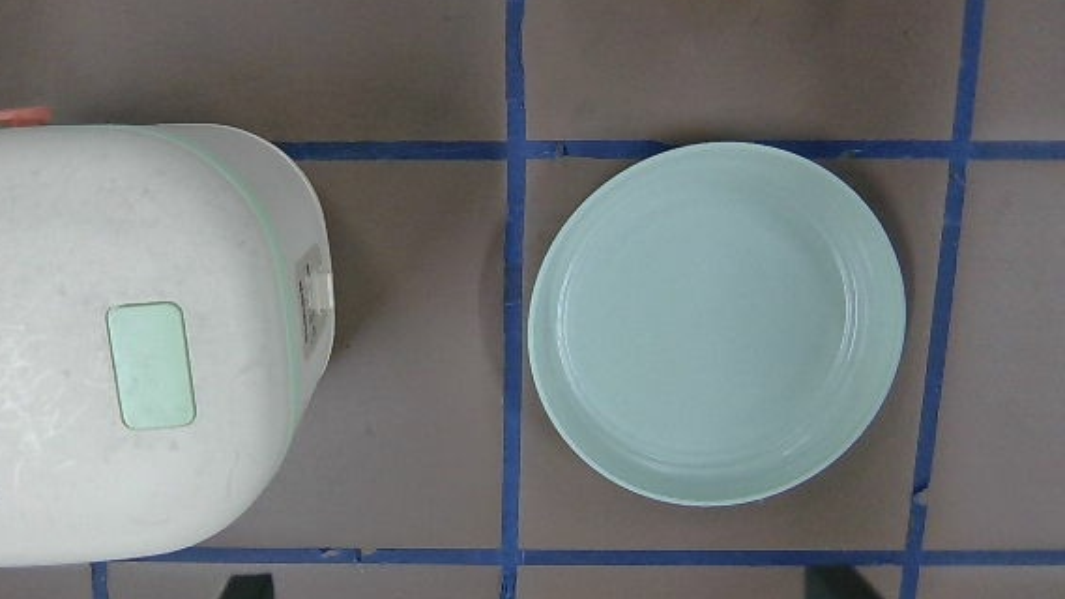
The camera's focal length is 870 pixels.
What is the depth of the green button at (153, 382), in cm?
31.8
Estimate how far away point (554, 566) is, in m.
0.52
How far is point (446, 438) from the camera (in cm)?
50.6
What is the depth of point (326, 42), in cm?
46.2
